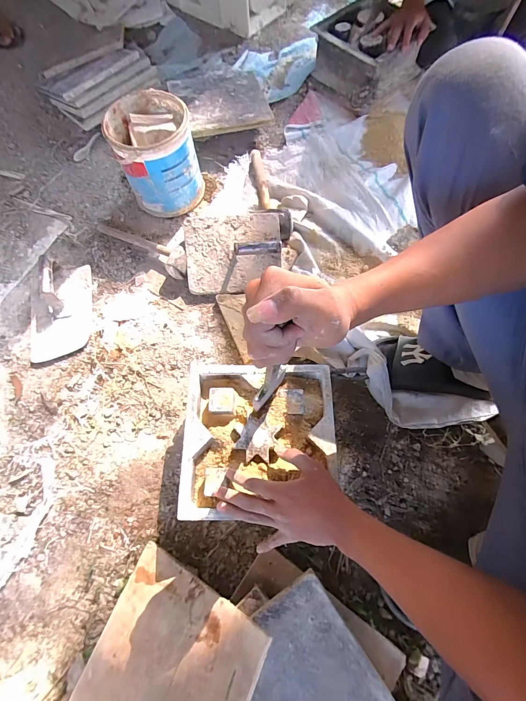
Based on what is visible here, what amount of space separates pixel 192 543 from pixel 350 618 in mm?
274

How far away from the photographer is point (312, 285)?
0.252 metres

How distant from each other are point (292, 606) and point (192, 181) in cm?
85.2

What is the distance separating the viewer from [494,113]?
32.9 centimetres

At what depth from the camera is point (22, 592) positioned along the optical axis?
55.2 centimetres

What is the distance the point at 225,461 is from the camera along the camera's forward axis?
509 millimetres

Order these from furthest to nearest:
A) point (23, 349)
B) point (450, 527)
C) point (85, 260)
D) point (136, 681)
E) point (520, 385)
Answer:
point (85, 260) → point (23, 349) → point (450, 527) → point (136, 681) → point (520, 385)

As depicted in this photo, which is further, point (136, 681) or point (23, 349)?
point (23, 349)

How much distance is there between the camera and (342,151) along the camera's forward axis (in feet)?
2.955

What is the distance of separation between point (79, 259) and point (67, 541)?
60.3cm

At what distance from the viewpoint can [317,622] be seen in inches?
18.23

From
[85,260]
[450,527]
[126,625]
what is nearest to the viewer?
[126,625]

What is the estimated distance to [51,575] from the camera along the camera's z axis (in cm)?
56.2

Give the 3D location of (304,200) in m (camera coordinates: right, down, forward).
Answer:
(0.101, -0.365, 0.809)

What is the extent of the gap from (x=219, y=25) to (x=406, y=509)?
4.670 ft

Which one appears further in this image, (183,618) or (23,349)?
(23,349)

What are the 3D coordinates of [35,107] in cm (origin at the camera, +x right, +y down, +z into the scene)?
(-67.6, -72.1, 98.7)

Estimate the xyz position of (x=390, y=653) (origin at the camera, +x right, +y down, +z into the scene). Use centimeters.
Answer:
(18.5, 44.1, 48.3)

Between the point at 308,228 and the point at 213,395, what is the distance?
0.494 metres

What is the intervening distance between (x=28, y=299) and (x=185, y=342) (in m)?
0.396

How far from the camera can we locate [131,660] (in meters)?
0.473

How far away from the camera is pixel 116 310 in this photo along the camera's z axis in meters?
0.737

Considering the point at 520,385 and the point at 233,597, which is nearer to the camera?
the point at 520,385
